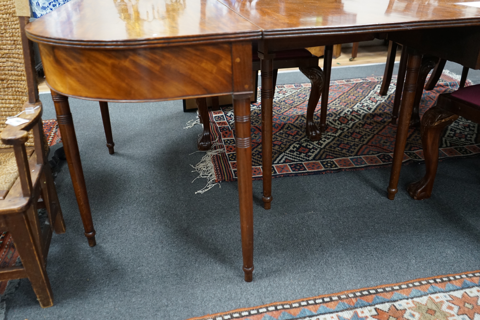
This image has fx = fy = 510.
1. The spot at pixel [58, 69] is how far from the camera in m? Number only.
1.49
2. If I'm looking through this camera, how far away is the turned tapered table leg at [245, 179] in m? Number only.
1.60
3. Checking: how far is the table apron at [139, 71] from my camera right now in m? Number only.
1.43
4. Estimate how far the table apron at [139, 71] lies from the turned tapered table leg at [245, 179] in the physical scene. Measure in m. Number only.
0.46
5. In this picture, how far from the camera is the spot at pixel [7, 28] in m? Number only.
1.78
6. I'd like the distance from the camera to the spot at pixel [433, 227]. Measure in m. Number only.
1.94
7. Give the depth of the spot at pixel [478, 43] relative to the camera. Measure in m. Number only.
1.71
